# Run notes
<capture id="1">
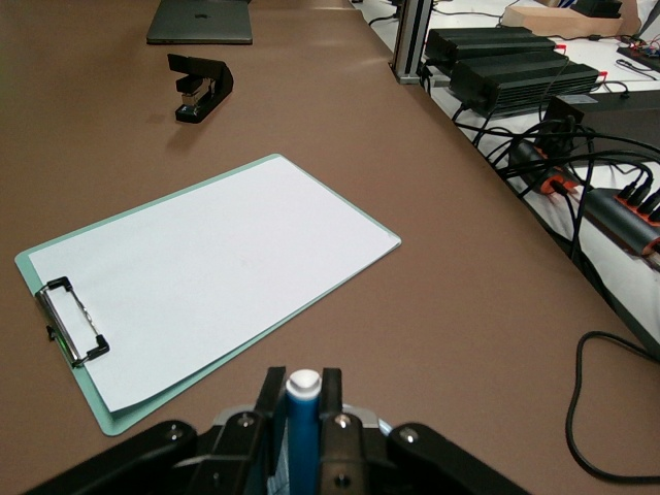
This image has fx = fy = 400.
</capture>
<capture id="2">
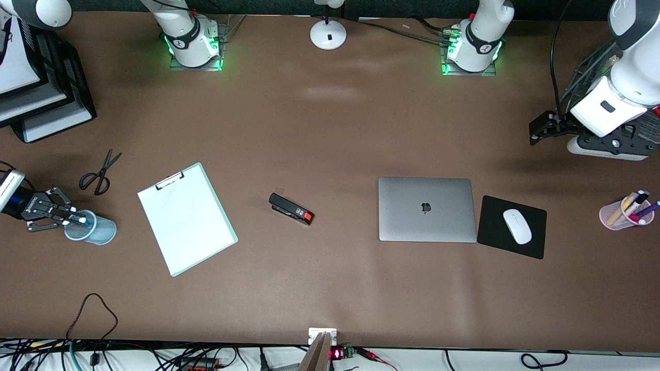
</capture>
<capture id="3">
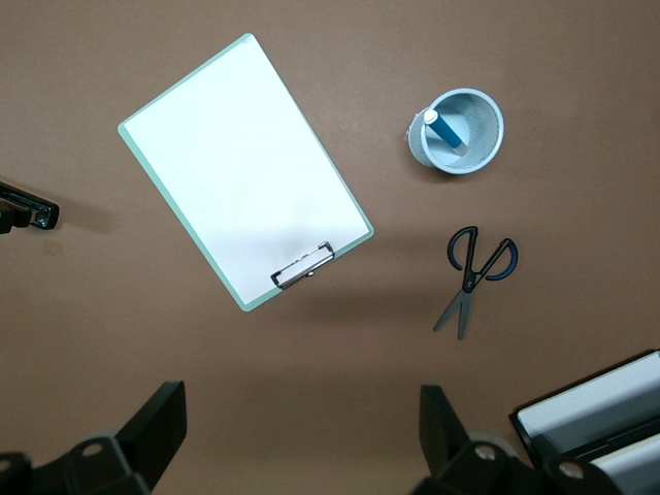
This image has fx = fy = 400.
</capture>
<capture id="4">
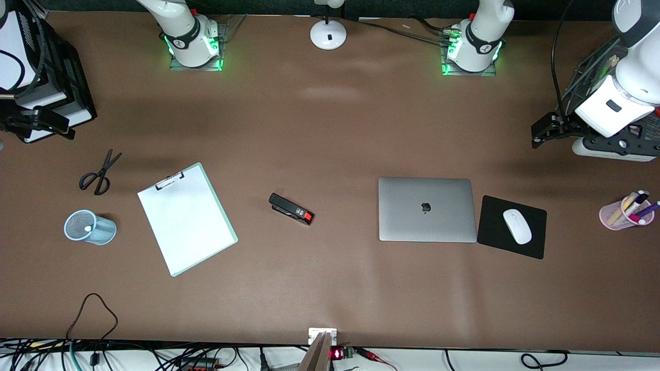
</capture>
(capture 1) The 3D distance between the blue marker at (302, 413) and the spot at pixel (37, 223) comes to 40.3 cm.
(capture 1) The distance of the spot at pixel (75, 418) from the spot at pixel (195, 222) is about 21.1 cm.
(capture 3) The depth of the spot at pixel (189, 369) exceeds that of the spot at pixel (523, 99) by 8.9 cm.
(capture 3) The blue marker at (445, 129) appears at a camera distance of 44.5 cm.
